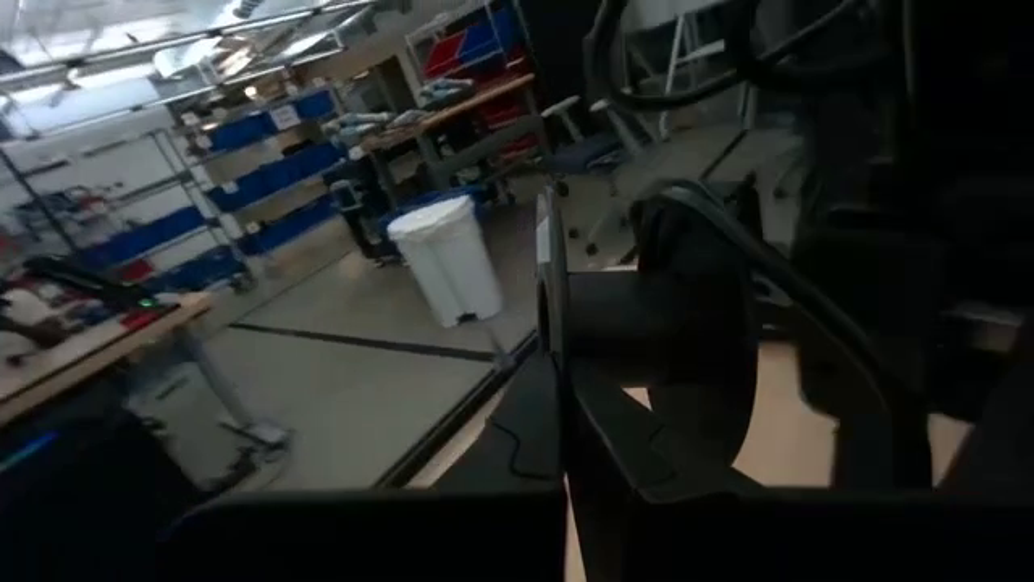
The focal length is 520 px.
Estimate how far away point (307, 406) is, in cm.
259.1
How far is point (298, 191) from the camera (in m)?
5.225
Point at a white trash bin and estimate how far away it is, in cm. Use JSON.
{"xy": [437, 233], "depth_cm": 256.1}
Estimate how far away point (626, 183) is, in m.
3.643
